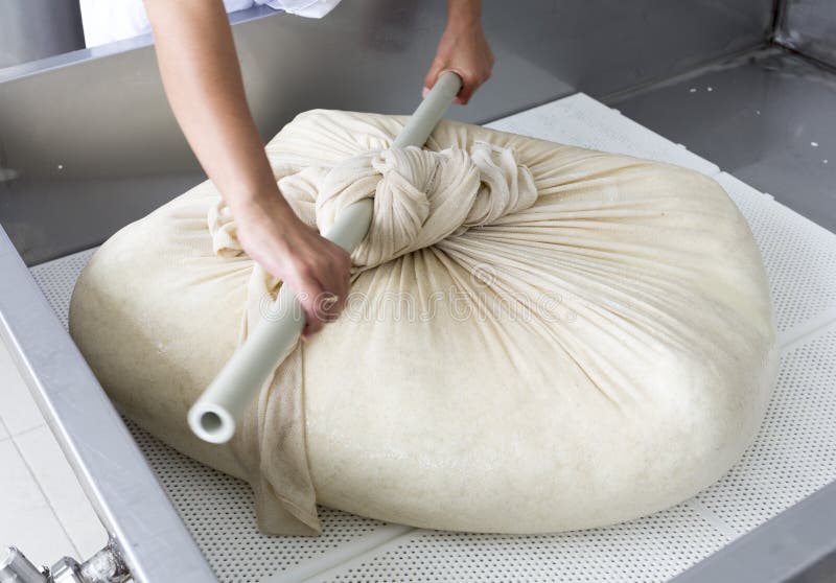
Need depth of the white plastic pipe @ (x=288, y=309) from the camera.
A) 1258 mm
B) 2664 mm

A) 1258 mm

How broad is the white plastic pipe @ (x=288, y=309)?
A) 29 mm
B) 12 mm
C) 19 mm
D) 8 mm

A) 29 mm

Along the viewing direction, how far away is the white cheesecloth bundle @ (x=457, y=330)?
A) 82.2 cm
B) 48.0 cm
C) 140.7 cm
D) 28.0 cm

C) 140.7 cm

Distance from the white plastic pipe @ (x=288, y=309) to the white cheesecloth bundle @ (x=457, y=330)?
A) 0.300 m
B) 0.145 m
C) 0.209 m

C) 0.209 m

